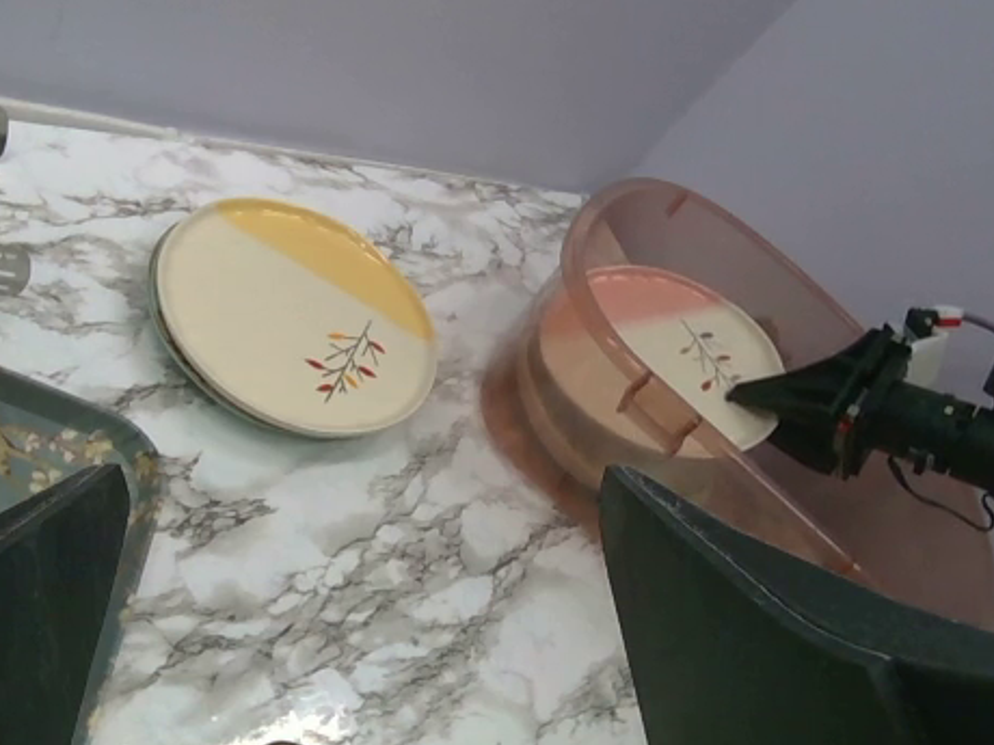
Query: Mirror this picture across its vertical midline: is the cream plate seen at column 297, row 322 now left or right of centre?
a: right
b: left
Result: a: right
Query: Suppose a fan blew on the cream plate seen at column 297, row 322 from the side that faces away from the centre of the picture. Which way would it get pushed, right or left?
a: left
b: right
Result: b: right
